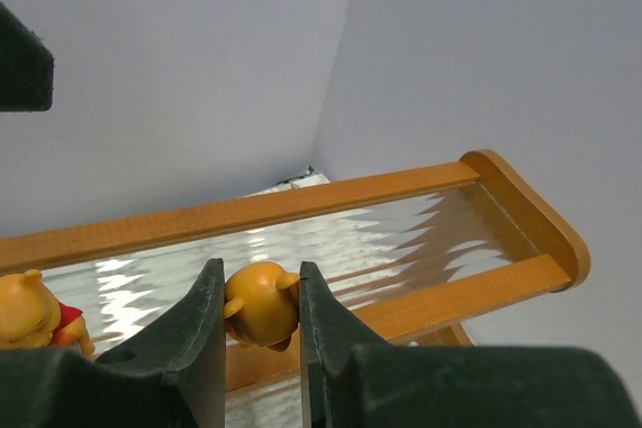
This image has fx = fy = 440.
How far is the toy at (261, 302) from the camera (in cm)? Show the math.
Real size ≈ 2.4 cm
Endpoints: (260, 344), (262, 261)
Size in pixels = sqrt((262 - 260)^2 + (344 - 261)^2) = 83 px
Depth = focal length * real size / size in pixels = 440 * 2.4 / 83 = 12.7 cm
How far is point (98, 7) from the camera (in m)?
0.417
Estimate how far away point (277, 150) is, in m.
0.694
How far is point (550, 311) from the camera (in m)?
0.454
